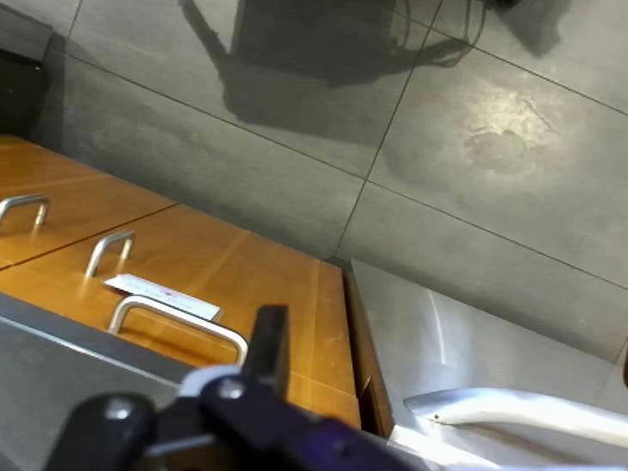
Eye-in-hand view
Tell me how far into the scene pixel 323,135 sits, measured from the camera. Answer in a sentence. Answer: From the look of it, pixel 323,135 is 1075 millimeters from the camera.
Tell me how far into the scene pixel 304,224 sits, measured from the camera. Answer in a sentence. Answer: From the look of it, pixel 304,224 is 1098 millimeters from the camera.
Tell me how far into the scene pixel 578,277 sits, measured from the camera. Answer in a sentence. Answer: From the look of it, pixel 578,277 is 1097 millimeters from the camera.
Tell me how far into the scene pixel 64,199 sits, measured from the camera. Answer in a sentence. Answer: From the look of it, pixel 64,199 is 768 millimeters from the camera.
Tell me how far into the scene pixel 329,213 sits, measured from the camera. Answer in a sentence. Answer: From the look of it, pixel 329,213 is 1094 millimeters from the camera.
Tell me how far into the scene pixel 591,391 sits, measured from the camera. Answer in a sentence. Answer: From the look of it, pixel 591,391 is 759 millimeters from the camera.
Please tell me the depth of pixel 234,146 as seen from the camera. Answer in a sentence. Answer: The depth of pixel 234,146 is 1084 millimeters.
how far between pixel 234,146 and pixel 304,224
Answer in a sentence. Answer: Measured in 3D, the distance from pixel 234,146 to pixel 304,224 is 178 millimeters.
